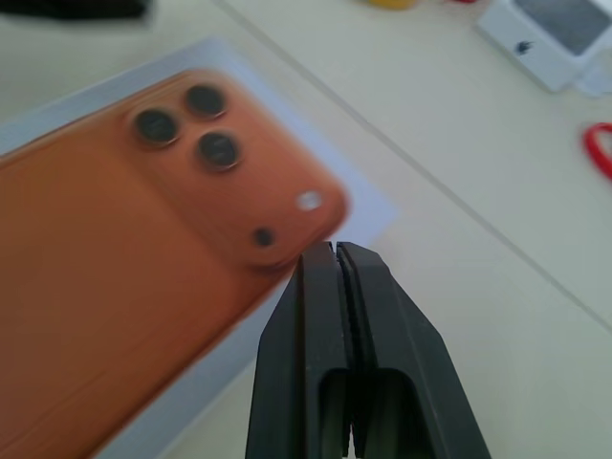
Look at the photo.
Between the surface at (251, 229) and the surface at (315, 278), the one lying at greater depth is the surface at (251, 229).
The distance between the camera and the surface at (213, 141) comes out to 146 millimeters.
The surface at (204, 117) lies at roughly 150 millimeters from the camera.
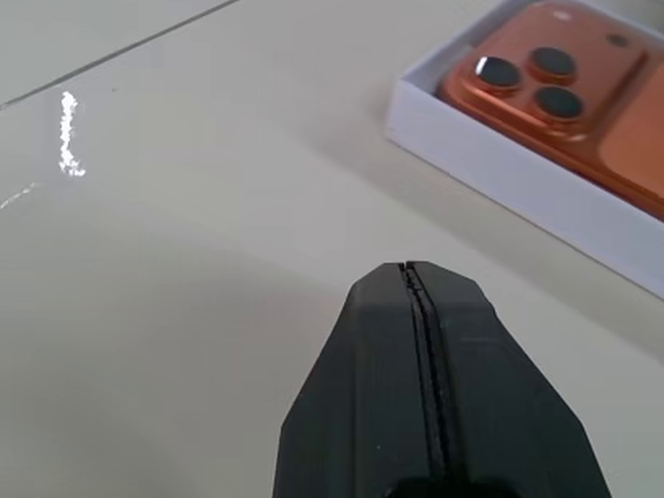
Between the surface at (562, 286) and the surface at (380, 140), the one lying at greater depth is the surface at (380, 140).
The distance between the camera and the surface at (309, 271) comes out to 152 millimeters.
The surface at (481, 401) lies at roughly 65 millimeters from the camera.
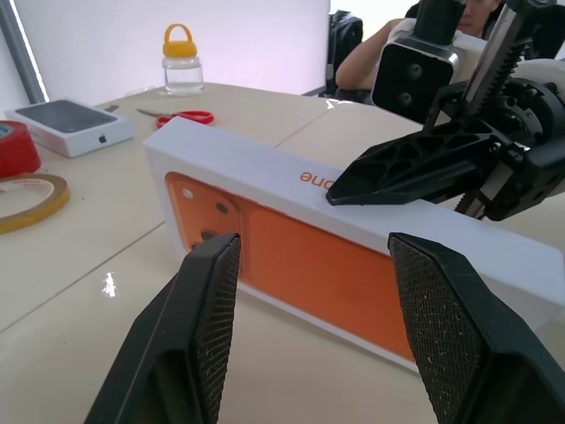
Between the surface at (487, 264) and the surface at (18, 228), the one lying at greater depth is the surface at (18, 228).
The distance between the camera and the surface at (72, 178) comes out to 387 millimeters.
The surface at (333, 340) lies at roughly 208 millimeters from the camera.
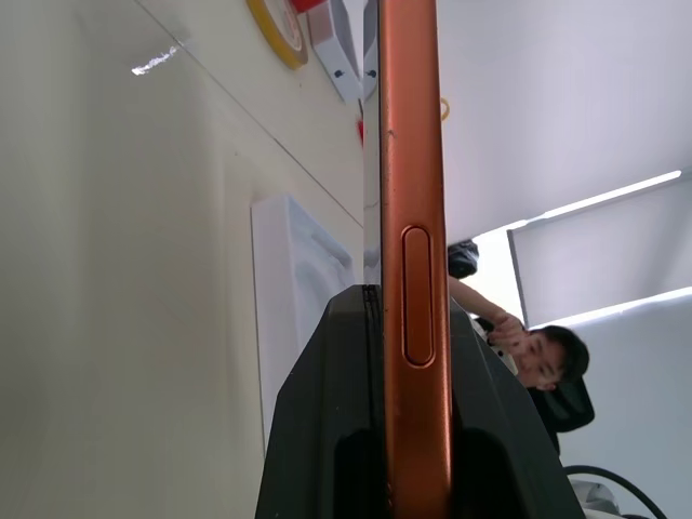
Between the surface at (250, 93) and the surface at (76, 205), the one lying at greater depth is the surface at (250, 93).
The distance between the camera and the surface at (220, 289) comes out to 178 millimeters.
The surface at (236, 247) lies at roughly 200 millimeters from the camera.
